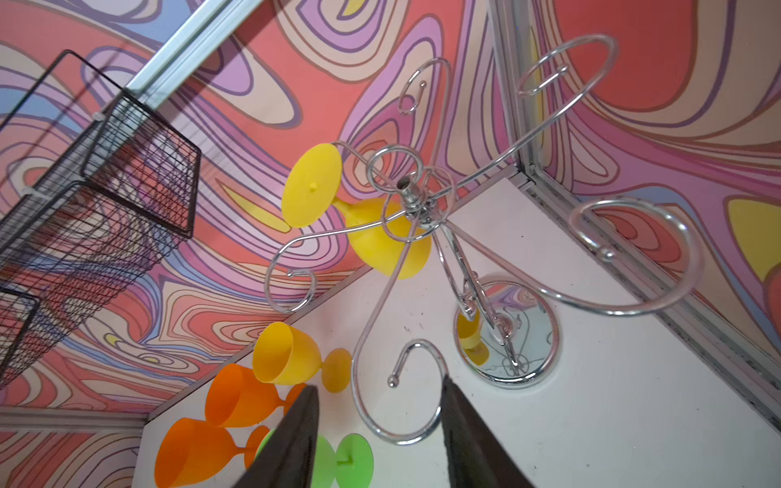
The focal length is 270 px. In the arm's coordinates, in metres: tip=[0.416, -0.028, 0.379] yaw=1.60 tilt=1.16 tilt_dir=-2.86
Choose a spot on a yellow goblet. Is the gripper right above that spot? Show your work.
Yellow goblet: pixel (280, 370)
Spot straight below the gripper: (513, 437)
Error right in the image ≈ -0.297 m
Error up in the image ≈ 0.088 m
Image right, in the arm's axes = (cos(yaw), sin(yaw)) = (cos(1.60), sin(1.60)) = (-0.029, 1.000)
Image up, in the arm's axes = (-sin(yaw), cos(yaw)) = (-1.000, -0.029)
Move = error right × image right + error up × image up = -0.297 × (-0.029, 1.000) + 0.088 × (-1.000, -0.029) = (-0.079, -0.300) m
Goal = tip + move = (0.416, -0.028) + (-0.079, -0.300) = (0.337, -0.328) m
Distance to move = √((-0.079)² + (-0.300)²) = 0.310 m
Lined up (within 0.02 m)? 0.310 ≥ 0.02, so no
